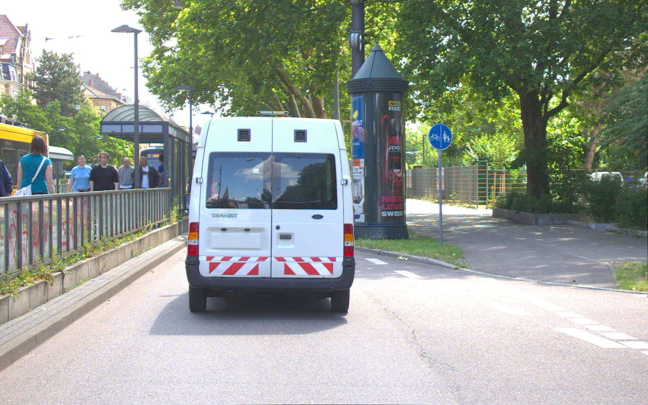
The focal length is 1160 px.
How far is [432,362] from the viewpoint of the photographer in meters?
10.3

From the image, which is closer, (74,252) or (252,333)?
(252,333)

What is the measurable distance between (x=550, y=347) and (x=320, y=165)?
4903 mm

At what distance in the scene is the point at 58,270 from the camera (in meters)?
14.3

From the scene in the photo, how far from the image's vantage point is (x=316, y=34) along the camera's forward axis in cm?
4829

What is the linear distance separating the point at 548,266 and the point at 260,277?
10.4 metres

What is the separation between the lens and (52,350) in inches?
423

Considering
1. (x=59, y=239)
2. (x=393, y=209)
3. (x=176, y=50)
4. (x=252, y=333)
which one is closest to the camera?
(x=252, y=333)

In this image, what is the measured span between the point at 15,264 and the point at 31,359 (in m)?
2.10

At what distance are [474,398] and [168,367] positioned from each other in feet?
9.01

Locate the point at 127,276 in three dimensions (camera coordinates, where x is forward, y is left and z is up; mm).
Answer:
(18040, 3032, -1204)

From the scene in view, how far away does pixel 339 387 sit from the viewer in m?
8.93

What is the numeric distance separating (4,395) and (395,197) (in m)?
23.1

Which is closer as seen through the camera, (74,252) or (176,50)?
(74,252)

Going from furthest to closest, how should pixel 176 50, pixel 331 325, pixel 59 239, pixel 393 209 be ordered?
pixel 176 50 > pixel 393 209 > pixel 59 239 > pixel 331 325

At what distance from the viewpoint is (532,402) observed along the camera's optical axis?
843 centimetres

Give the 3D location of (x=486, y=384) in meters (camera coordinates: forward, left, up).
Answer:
(9.20, -1.31, -1.47)

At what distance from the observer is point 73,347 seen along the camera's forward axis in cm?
1105

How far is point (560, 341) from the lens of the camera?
38.7 ft

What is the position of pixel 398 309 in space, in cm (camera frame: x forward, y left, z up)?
(1498, -99, -142)

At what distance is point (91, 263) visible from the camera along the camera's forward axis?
1639 centimetres

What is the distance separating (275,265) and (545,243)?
1656 centimetres

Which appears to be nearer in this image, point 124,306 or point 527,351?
point 527,351
